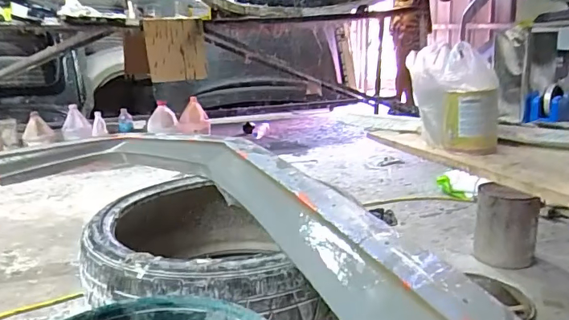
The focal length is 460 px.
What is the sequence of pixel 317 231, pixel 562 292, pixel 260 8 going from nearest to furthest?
1. pixel 317 231
2. pixel 562 292
3. pixel 260 8

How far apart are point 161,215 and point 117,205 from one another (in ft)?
0.391

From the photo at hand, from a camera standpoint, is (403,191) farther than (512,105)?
Yes

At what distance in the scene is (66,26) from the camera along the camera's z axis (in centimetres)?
260.4

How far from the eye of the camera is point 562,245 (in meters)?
1.424

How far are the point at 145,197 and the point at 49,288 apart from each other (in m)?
0.386

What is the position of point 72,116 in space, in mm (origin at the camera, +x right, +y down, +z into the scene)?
(-1248, -258, 2715)

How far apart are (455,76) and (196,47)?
5.871 feet

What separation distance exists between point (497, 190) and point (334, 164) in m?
1.172

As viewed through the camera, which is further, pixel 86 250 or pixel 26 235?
pixel 26 235

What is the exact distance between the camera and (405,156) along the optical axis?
93.26 inches

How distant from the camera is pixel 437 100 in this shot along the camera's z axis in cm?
99.0

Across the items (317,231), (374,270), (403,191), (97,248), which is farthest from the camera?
(403,191)

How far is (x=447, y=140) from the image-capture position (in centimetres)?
99.2

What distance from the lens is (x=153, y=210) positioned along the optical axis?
1.194 metres

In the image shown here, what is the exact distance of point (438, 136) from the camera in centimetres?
100.9

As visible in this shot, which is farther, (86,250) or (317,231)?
(86,250)

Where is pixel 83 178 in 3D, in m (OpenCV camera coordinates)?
(-1.002, 0.090, 2.302)

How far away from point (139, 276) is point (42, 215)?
4.017ft

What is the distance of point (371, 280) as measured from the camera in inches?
23.31

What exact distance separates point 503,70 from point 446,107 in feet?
1.431

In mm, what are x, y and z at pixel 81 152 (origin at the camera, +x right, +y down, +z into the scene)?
(-643, -24, 1460)

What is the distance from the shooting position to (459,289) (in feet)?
1.706
